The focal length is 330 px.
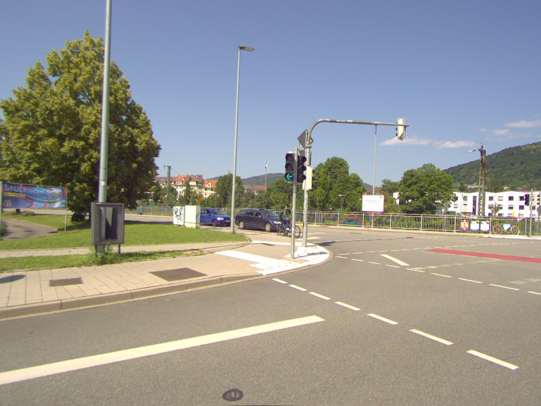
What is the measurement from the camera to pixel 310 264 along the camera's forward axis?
8.92 m

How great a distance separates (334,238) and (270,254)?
763cm

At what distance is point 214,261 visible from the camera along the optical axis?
321 inches

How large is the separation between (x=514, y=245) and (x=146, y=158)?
22.4 m

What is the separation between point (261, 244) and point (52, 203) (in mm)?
10716

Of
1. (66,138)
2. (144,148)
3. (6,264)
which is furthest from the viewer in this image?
(144,148)

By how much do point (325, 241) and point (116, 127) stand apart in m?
15.0

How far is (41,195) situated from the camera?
47.6 ft

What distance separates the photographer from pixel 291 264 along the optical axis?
28.6 feet

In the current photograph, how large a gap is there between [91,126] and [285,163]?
47.3 ft

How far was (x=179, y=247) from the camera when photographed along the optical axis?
9686 millimetres

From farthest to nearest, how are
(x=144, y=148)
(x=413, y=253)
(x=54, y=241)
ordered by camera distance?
(x=144, y=148) → (x=413, y=253) → (x=54, y=241)

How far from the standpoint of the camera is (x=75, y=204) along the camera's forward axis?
2205cm

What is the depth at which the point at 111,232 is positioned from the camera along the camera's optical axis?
25.8ft

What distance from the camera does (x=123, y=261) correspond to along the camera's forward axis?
7599 millimetres

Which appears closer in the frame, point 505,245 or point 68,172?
point 505,245

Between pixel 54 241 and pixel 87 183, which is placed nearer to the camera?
pixel 54 241

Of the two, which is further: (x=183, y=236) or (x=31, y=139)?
(x=31, y=139)

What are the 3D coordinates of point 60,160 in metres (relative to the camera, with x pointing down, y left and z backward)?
(-2.40, 12.32, -19.25)

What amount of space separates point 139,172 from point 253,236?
42.1ft

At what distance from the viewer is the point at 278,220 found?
19305 mm

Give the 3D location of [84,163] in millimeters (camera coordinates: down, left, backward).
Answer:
(-2223, 10851, -19249)

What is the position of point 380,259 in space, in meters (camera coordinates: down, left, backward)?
(1.64, -3.31, -10.10)
